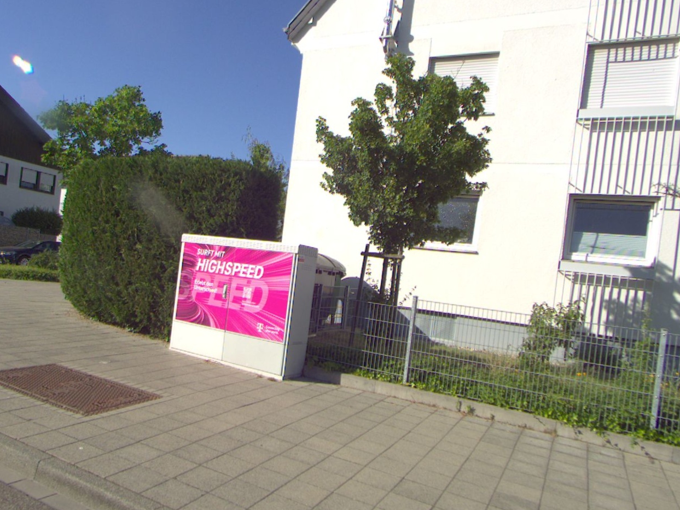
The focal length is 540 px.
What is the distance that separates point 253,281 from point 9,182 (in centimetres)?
3039

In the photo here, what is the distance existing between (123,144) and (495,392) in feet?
47.2

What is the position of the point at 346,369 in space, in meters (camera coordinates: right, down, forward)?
(0.08, 1.42, 6.98)

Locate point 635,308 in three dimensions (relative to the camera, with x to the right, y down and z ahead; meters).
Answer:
(5.27, 0.94, 10.33)

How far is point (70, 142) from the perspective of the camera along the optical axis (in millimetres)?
17563

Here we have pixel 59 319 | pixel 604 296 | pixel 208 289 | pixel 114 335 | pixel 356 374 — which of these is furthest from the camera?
pixel 604 296

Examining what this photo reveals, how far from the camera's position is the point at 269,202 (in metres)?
7.95

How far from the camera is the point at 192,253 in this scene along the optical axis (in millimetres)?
7500

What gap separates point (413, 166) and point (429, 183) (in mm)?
583

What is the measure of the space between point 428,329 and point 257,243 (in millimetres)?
6013

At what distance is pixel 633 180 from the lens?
10.6 metres

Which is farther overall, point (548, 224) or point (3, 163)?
point (3, 163)

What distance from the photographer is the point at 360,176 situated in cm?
834

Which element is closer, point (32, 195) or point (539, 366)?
point (539, 366)

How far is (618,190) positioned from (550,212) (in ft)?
3.82

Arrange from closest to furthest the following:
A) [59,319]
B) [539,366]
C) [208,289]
[539,366], [208,289], [59,319]

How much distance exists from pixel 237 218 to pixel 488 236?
6.02 metres

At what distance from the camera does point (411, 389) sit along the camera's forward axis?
6516 mm

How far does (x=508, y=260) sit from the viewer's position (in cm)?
1134

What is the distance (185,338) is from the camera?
7.43 m

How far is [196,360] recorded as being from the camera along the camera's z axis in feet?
23.4

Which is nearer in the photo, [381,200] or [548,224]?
[381,200]

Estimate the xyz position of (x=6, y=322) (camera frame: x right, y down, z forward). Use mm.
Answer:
(-5326, 1033, 8086)
